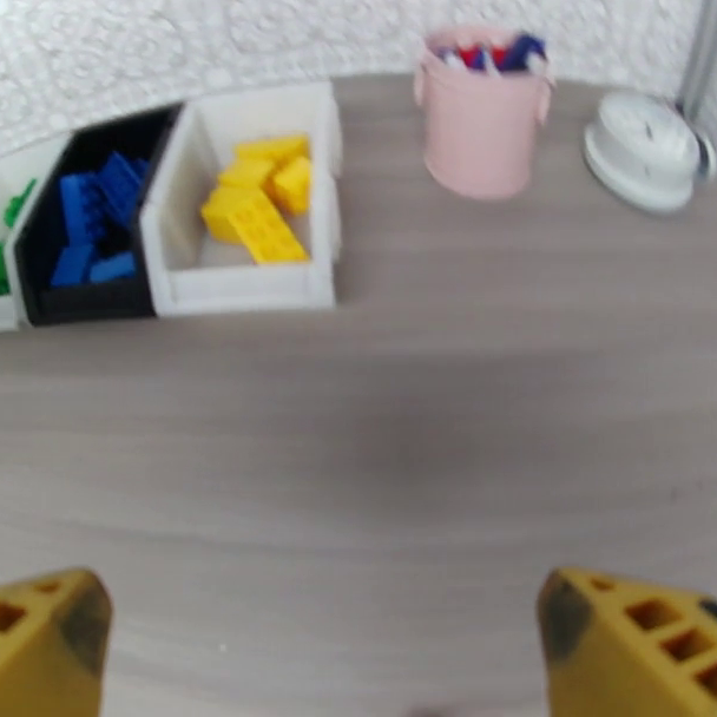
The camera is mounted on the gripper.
If the wrist turned the camera toward the white bin at x=201, y=275, would it be turning left or right? Left
If a crop mistakenly cut the blue brick at x=119, y=262 out of the photo, which half was kept, right or left? Right
